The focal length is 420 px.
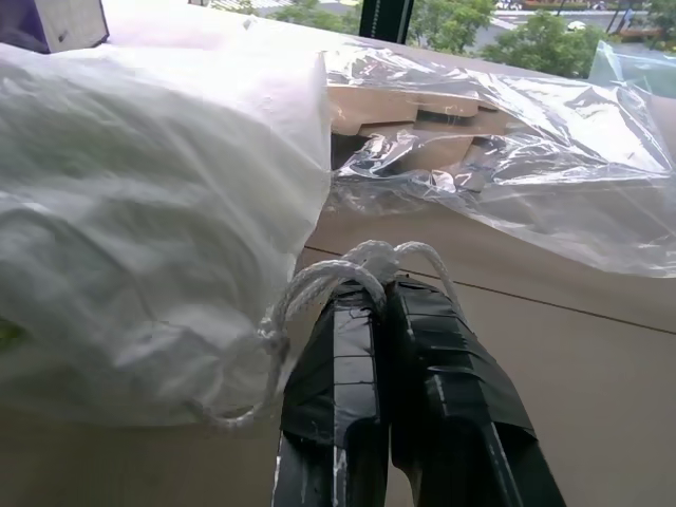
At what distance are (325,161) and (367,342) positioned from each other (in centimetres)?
10.1

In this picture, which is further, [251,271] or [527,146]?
[527,146]

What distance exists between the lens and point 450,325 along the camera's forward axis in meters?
0.071

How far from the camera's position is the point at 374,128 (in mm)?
234

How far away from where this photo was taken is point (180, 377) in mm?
85

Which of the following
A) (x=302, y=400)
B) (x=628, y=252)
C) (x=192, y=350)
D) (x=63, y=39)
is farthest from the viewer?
(x=63, y=39)

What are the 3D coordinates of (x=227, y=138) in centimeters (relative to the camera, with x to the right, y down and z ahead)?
(-2.7, -3.0, 10.8)

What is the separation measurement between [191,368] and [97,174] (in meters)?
0.045

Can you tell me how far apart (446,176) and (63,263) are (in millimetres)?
182

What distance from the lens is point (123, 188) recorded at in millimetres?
87

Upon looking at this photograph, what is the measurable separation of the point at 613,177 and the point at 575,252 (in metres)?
0.058

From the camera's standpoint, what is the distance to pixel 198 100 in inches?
4.28

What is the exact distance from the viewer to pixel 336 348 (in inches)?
2.66

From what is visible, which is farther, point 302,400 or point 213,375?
point 213,375

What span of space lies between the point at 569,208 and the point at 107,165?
20.2 centimetres

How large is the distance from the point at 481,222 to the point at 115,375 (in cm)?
17.3

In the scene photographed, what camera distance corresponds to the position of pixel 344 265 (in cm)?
8.5

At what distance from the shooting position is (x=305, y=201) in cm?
13.4

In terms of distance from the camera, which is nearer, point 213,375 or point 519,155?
point 213,375

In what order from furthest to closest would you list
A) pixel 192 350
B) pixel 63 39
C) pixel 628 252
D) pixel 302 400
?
1. pixel 63 39
2. pixel 628 252
3. pixel 192 350
4. pixel 302 400

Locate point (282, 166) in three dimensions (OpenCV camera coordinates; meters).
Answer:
(-0.015, -0.026, 0.127)

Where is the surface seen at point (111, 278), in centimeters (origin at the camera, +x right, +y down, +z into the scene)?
(-4.3, 0.5, 8.2)

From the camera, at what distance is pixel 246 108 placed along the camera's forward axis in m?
0.127
